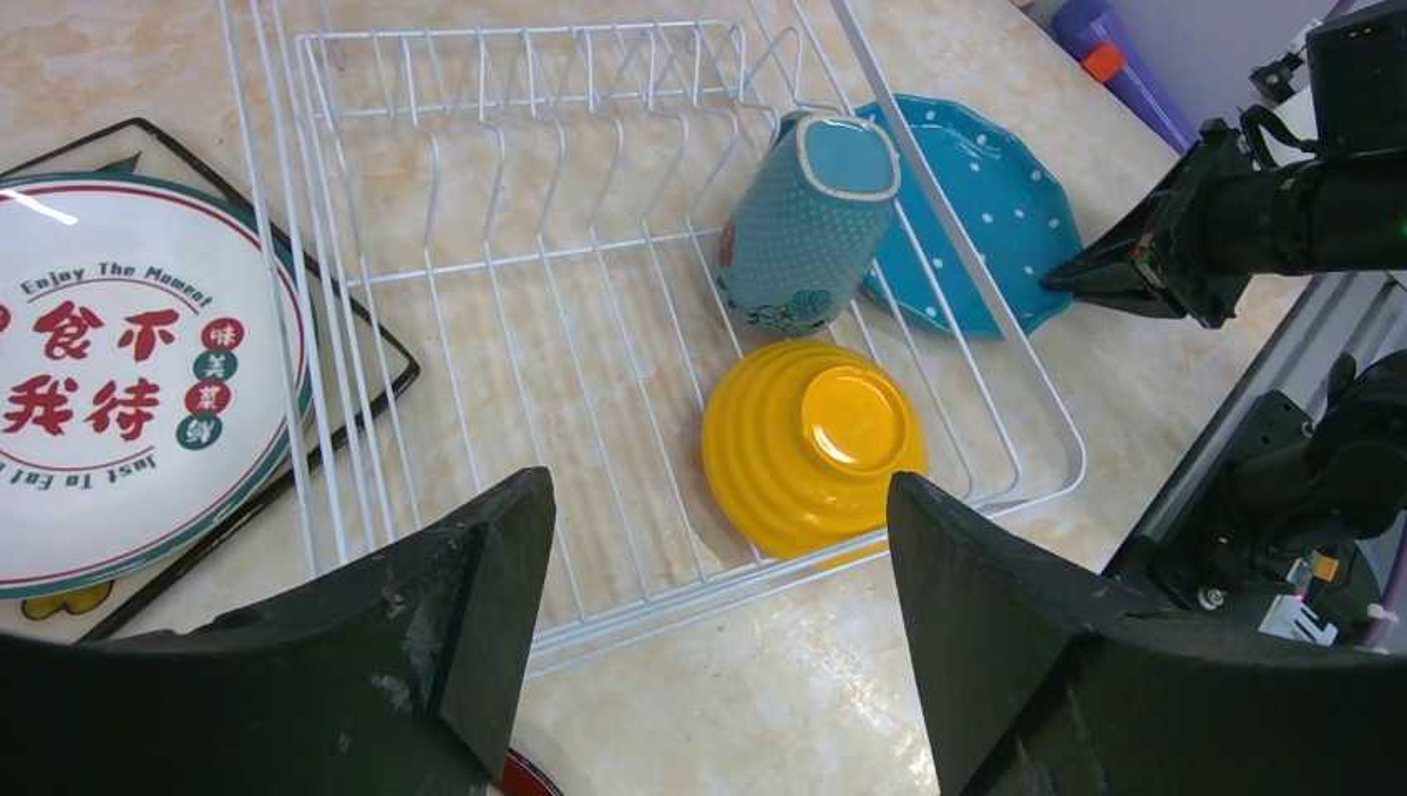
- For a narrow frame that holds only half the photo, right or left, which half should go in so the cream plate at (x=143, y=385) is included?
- left
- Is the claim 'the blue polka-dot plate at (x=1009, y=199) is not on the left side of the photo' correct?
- yes
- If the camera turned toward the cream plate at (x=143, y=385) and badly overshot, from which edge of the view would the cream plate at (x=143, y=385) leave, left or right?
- right
